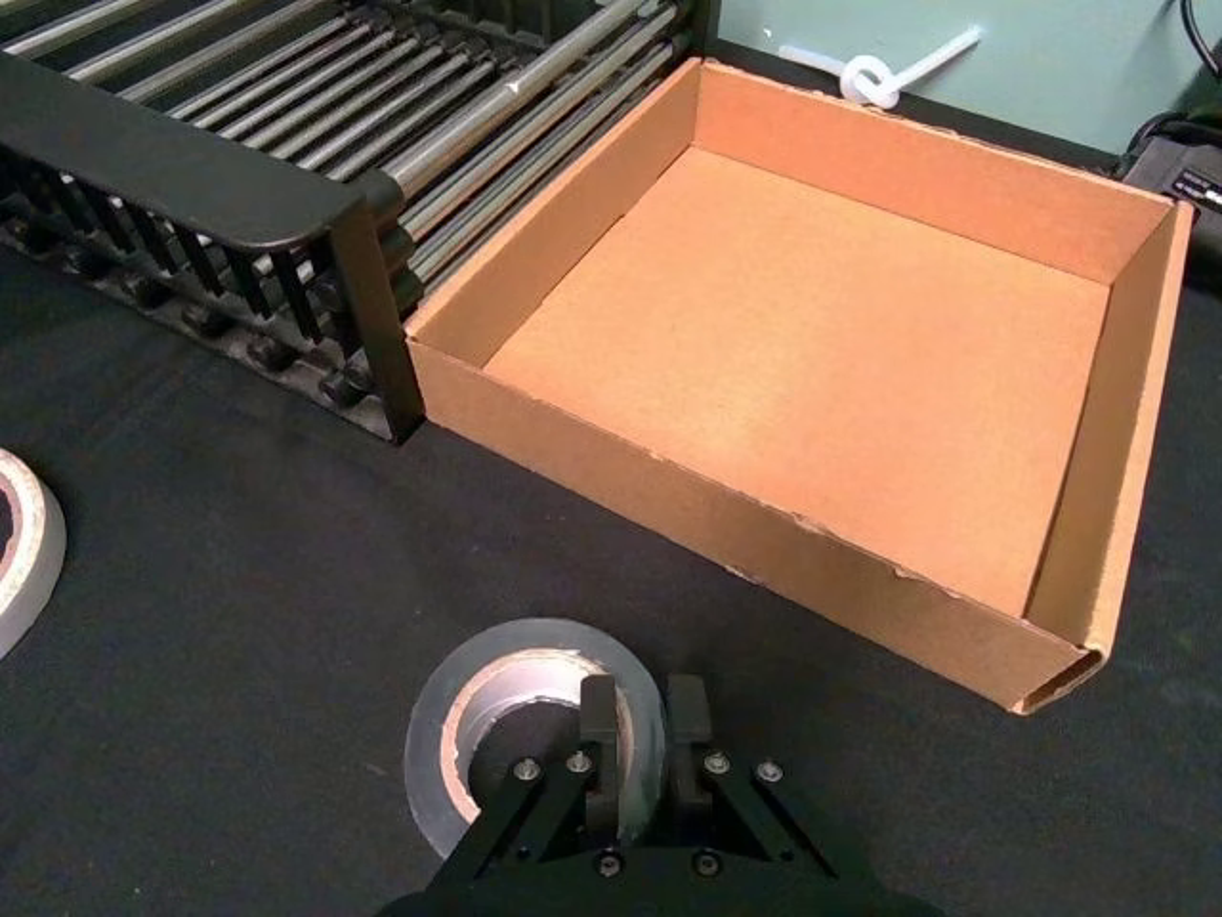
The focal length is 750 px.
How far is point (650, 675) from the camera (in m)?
0.20
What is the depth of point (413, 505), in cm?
23.2
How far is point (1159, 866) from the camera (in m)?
0.17
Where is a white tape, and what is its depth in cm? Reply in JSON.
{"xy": [31, 553], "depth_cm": 20.8}
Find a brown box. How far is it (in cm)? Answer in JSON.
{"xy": [846, 344], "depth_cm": 27.5}
